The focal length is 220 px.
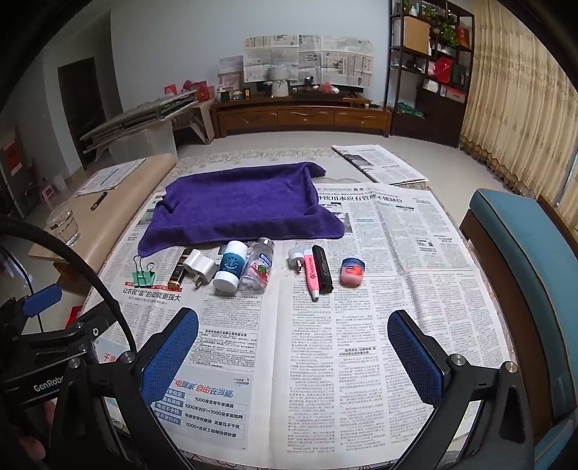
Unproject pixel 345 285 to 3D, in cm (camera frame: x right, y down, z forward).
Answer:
(7.7, 5.7, 32.1)

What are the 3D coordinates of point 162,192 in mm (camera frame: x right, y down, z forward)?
(-368, -154, 537)

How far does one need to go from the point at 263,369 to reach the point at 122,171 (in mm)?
780

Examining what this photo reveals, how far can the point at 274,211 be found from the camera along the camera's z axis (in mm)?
438

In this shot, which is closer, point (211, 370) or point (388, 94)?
point (211, 370)

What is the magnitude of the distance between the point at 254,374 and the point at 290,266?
0.568 feet

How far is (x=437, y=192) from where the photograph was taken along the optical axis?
4.276ft

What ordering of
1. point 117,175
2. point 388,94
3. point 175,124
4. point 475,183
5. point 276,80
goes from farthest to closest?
point 388,94 → point 175,124 → point 276,80 → point 475,183 → point 117,175

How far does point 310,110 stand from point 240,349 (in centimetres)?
219.3

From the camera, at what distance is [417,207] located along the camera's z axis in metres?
0.46

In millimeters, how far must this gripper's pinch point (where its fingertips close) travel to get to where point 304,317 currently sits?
170

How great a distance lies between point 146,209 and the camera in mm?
483

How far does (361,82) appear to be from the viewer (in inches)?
68.32

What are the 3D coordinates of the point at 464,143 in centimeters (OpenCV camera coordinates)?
(212.2, -127.9, 192.2)

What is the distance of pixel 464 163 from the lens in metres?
1.74

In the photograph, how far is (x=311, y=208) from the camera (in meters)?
0.39

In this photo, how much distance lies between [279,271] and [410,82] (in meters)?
2.83

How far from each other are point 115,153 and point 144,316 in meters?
1.81

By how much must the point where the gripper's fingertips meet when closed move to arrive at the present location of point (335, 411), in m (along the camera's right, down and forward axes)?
(0.047, 0.150, 0.070)

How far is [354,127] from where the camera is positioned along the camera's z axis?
198.4cm

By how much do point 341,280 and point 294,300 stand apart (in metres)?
0.08

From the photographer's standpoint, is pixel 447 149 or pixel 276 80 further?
pixel 447 149

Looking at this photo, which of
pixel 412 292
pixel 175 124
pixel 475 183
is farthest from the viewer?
pixel 175 124

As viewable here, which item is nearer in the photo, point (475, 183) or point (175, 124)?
point (475, 183)

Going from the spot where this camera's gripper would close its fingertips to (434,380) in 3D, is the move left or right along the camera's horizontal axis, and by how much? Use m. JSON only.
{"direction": "right", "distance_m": 0.049}

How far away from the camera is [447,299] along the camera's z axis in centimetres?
28.5

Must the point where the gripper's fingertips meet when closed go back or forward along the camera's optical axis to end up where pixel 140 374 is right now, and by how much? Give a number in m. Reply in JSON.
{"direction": "back", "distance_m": 0.076}
